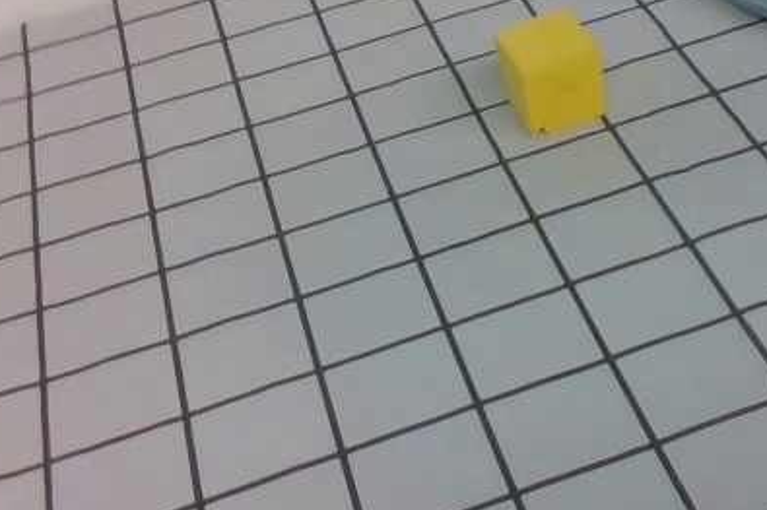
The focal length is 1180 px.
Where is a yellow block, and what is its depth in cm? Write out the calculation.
Pixel: (550, 55)
Endpoints: (535, 17), (570, 124)
Size in pixels = √((570 − 535)² + (124 − 17)²) = 113 px
Real size ≈ 4.7 cm
Depth = focal length × real size / size in pixels = 1180 × 4.7 / 113 = 49.1 cm
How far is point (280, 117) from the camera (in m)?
0.53
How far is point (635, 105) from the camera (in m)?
0.50
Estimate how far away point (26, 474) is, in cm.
40.0
